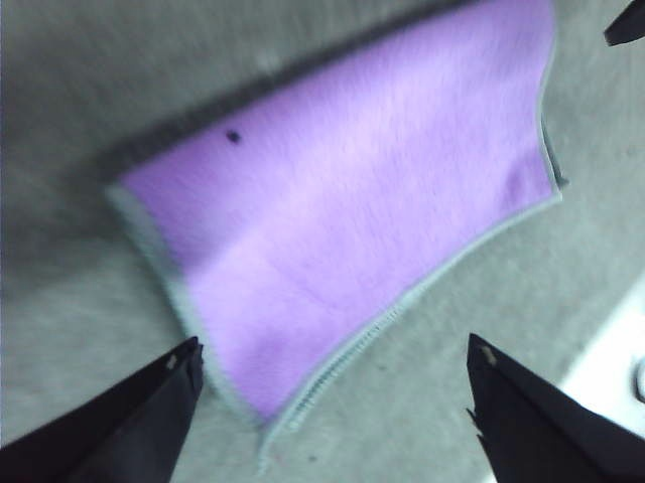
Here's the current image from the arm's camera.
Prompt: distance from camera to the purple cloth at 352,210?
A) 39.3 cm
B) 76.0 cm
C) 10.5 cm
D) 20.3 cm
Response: D)

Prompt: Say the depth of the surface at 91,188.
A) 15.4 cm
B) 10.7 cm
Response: A)

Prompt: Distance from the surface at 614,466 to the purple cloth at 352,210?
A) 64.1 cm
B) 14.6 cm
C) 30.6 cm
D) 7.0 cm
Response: B)

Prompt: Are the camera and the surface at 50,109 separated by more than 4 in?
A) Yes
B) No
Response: A)

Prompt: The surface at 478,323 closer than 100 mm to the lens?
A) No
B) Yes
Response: A)

